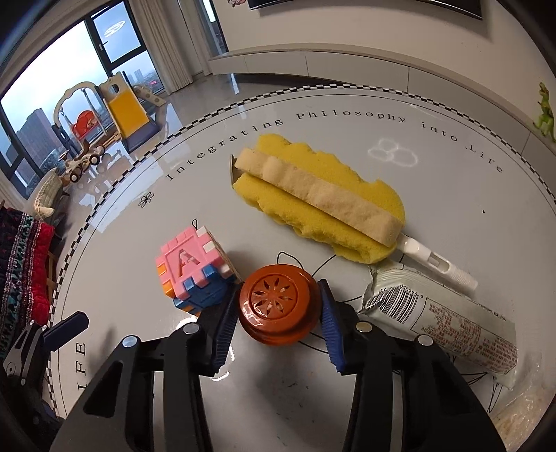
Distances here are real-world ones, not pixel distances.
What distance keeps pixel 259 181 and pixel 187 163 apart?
0.16 metres

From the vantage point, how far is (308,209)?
0.12 meters

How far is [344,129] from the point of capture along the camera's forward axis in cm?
22.1

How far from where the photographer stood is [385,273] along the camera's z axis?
113mm

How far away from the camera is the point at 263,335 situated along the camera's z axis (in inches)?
3.84

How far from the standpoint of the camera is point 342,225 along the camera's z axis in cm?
11.3

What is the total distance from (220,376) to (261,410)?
3.3 centimetres

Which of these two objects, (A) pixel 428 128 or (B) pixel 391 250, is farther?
(A) pixel 428 128

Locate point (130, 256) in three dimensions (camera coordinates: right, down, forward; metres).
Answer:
(-0.148, 0.022, 0.176)

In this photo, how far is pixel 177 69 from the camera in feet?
6.98

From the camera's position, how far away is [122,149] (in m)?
1.54

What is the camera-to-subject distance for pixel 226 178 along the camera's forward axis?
0.21m

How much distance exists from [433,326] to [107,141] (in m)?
2.96

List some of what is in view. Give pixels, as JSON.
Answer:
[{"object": "tall windows", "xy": [48, 115]}]

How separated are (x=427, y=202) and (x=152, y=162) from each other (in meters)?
0.35

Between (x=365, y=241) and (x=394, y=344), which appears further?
(x=365, y=241)

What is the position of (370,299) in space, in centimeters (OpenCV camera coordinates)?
(5.0, 3.5, 10.6)

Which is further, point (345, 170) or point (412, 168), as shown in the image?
point (412, 168)
